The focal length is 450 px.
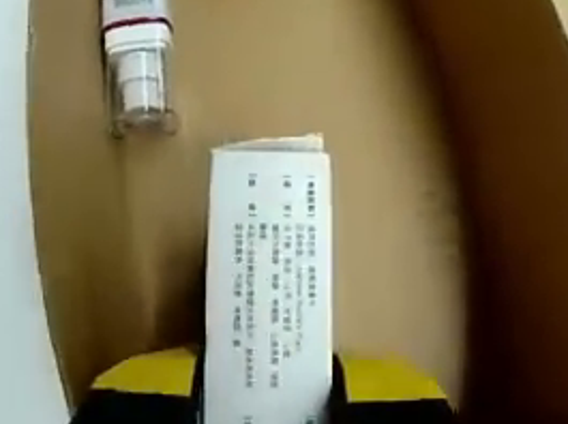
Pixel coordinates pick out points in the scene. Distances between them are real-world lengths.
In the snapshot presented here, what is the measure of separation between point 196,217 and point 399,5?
14.1 cm

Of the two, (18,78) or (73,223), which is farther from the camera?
(18,78)

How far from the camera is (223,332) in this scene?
9.2cm

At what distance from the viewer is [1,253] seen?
0.575ft

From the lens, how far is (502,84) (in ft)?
0.500

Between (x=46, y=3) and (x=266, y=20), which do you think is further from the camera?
(x=266, y=20)

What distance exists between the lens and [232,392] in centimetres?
8.9

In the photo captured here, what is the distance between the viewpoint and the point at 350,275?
0.185m

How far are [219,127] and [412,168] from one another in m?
0.085

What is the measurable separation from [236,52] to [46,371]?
16.7 centimetres

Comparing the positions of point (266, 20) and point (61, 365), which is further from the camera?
point (266, 20)

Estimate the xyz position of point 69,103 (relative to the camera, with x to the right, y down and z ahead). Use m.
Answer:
(-0.066, -0.031, 0.125)

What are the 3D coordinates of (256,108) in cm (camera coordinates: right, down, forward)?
(-1.2, -4.4, 18.9)

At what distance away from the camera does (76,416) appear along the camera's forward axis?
0.076 m

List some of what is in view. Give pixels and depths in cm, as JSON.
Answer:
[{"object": "white tube", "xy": [133, 1], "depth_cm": 16.1}, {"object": "open shoe box", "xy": [506, 61], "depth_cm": 14.6}, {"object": "slim white carton", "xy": [268, 360], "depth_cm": 9.2}]

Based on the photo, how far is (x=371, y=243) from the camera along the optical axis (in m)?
0.187

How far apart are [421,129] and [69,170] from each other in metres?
0.147

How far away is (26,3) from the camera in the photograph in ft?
0.624
